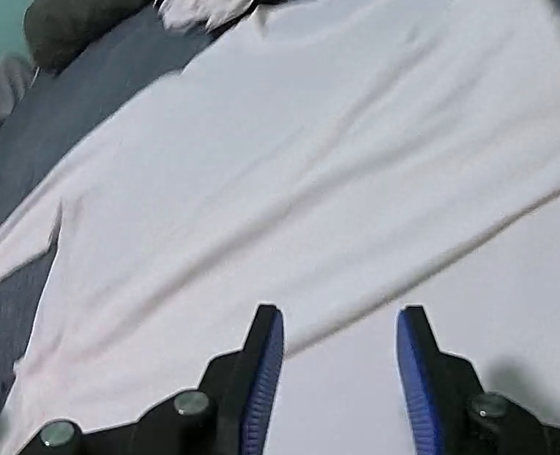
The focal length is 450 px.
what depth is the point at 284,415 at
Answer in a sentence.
From where the picture was taken, the point at 284,415 is about 18.3 cm away.
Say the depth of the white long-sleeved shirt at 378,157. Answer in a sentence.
The camera's distance to the white long-sleeved shirt at 378,157 comes out to 23.8 cm.
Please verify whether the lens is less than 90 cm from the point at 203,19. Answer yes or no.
yes
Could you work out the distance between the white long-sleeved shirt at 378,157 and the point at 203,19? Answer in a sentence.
Measured in 3D, the distance from the white long-sleeved shirt at 378,157 to the point at 203,19 is 45.7 cm.
